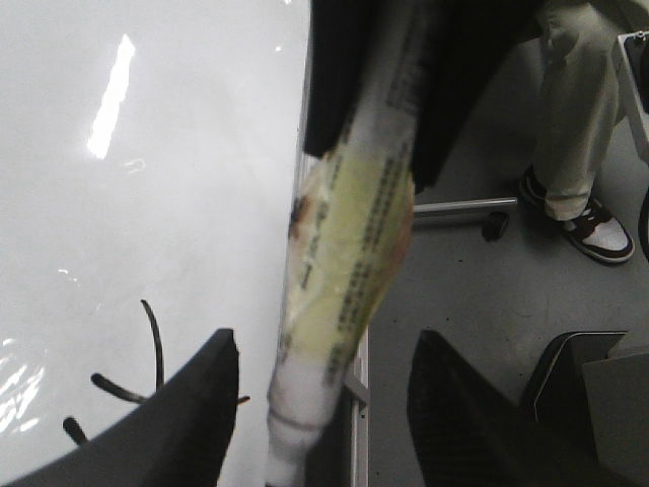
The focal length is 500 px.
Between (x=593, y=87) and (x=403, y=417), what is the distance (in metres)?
0.72

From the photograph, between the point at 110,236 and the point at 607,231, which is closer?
the point at 110,236

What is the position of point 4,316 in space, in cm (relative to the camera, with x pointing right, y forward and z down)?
(-11.5, 18.2, 3.3)

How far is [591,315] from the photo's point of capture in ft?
3.57

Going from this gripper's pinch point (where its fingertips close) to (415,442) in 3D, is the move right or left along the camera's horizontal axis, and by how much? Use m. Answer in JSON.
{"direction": "right", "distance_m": 0.020}

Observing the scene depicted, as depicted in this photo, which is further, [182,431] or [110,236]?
[110,236]

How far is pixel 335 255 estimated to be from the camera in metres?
0.09

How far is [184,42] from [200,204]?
9.4 centimetres

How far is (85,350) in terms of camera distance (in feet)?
0.64

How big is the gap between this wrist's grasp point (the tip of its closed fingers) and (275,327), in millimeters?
141

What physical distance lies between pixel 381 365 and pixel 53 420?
3.252ft

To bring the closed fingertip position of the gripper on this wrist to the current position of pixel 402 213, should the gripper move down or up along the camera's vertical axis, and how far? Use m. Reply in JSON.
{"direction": "up", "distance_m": 0.035}

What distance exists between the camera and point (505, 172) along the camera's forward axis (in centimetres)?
126.5

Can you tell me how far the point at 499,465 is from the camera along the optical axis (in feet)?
0.22

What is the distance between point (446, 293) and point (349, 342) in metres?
1.12

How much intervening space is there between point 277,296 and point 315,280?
6.91 inches

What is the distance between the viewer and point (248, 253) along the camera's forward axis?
0.844ft

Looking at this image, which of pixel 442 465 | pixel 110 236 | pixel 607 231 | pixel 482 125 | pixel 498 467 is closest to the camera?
pixel 498 467

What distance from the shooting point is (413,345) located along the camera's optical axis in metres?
1.12

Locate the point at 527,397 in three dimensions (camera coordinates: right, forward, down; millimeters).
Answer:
(402, 1002, 345)

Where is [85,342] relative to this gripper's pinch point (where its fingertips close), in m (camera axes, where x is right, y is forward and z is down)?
(-0.093, 0.080, 0.013)

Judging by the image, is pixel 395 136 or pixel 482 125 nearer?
pixel 395 136

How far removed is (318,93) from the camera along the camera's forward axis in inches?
3.26

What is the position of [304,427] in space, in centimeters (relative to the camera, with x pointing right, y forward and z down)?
(-0.4, 9.5, 3.9)

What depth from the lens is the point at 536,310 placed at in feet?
3.65

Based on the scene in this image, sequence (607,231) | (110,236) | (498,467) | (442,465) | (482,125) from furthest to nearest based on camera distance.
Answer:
1. (482,125)
2. (607,231)
3. (110,236)
4. (442,465)
5. (498,467)

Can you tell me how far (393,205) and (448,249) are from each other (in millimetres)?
1176
